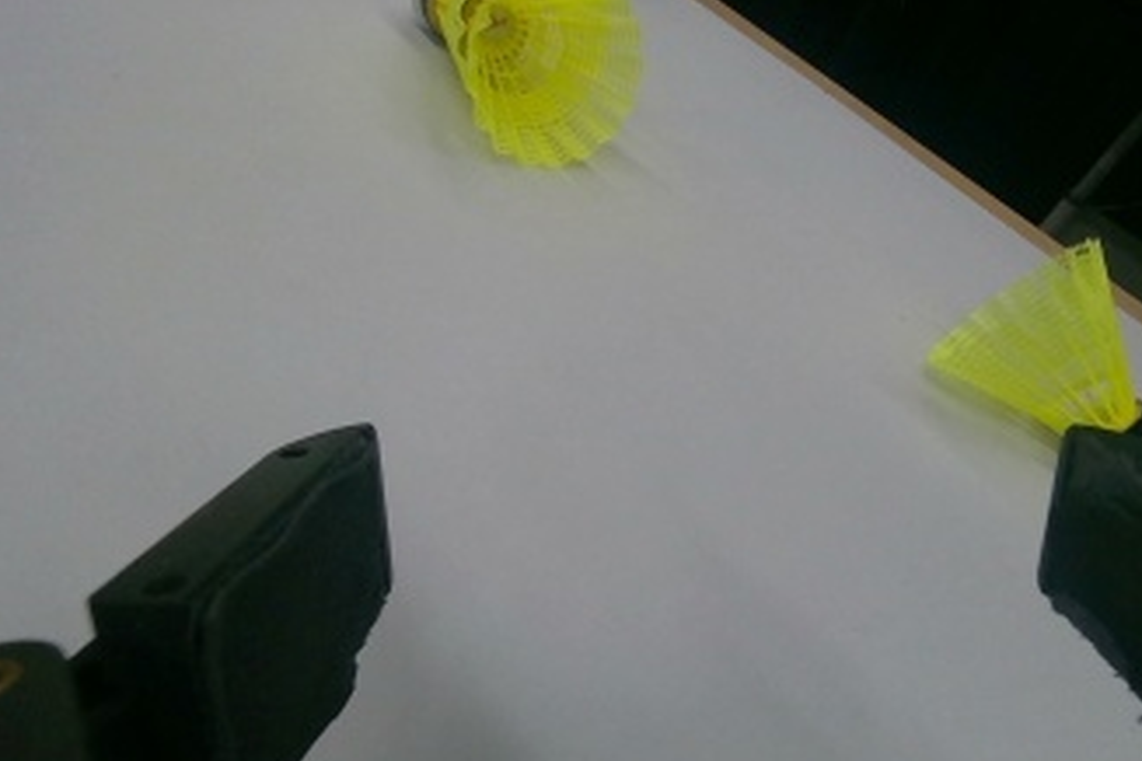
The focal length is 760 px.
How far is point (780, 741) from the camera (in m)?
0.151
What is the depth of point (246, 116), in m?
0.226
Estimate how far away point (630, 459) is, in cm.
18.9
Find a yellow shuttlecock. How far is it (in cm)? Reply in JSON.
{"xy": [543, 43], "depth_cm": 28.0}
